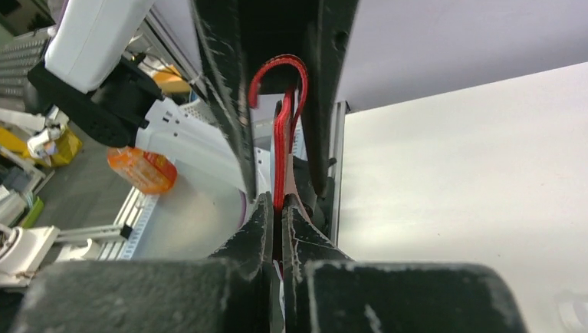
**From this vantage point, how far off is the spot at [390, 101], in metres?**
I'd say 0.732 m.

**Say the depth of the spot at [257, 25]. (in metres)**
Close to 0.172 m.

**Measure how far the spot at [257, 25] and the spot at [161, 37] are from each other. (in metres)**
They're about 0.574 m apart.

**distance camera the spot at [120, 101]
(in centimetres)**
The camera is 39.1 cm from the spot at [120, 101].

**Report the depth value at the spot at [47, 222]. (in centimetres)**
252.3 cm from the camera.

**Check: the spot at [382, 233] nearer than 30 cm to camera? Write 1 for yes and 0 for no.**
0

